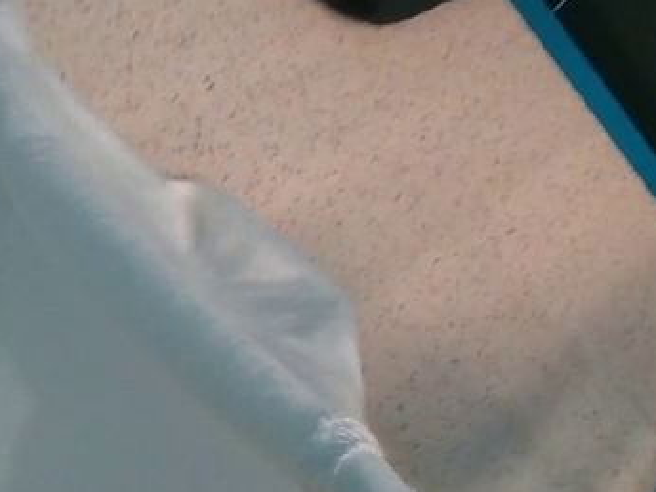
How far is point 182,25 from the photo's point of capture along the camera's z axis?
434 millimetres

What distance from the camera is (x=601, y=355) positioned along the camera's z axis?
1.577ft

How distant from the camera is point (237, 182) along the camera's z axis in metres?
0.403

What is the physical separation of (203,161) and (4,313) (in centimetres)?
13.0

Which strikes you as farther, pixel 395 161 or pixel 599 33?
pixel 599 33

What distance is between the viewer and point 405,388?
0.393m

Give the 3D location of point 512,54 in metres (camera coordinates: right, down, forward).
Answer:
(0.146, -0.151, 0.585)

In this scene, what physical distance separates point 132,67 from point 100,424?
190 mm

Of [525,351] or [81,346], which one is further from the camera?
[525,351]

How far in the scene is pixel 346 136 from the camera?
18.00 inches

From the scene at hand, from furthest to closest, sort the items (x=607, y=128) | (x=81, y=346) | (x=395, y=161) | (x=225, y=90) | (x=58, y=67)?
(x=607, y=128)
(x=395, y=161)
(x=225, y=90)
(x=58, y=67)
(x=81, y=346)

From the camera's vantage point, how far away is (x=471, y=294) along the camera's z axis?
448 mm

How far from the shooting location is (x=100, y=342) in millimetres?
318

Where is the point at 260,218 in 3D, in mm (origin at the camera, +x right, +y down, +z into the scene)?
(-34, -14, 396)

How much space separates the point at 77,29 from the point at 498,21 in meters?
0.336

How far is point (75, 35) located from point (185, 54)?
2.25 inches

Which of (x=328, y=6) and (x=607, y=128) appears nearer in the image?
(x=328, y=6)

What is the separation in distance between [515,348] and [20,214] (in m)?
0.282

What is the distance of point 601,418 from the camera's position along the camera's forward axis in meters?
0.454

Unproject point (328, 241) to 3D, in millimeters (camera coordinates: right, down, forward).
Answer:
(1, -2, 414)

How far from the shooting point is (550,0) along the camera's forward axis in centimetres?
66.3

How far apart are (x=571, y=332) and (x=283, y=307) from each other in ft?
0.707

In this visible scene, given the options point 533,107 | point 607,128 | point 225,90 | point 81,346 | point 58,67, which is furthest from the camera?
point 607,128
